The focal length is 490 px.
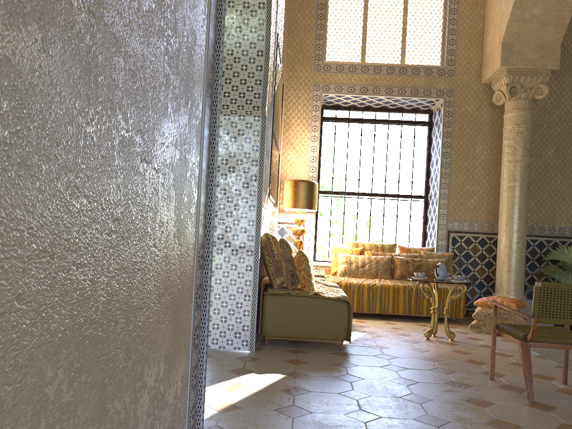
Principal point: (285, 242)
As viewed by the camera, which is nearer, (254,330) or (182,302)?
(182,302)

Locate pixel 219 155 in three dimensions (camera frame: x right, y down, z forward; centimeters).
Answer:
(-87, -114, 653)

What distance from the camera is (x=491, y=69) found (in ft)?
35.2

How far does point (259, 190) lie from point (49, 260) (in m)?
5.37

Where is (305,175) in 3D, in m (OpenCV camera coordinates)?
(0.45, -1.56, 11.50)

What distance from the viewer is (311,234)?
11.5 metres

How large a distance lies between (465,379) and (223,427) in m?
3.18

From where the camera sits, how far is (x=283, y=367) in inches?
228

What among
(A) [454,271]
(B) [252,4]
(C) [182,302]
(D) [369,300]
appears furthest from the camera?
(A) [454,271]

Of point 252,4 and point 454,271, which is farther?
point 454,271

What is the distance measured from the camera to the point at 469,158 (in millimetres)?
11373

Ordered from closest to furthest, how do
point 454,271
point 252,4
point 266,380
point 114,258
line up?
point 114,258, point 266,380, point 252,4, point 454,271

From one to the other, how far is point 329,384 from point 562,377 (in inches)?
110

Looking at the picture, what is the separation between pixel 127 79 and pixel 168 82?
481mm

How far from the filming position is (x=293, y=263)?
7137 millimetres

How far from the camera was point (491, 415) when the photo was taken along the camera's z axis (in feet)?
14.6

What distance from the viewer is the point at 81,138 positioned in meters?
1.30

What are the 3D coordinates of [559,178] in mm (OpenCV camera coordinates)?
(6246, -1454, 11299)

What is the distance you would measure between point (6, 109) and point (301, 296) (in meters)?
6.04

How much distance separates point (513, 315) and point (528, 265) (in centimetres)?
291

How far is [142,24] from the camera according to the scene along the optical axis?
1.72 metres

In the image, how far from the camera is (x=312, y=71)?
11505 mm

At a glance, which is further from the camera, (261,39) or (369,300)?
(369,300)
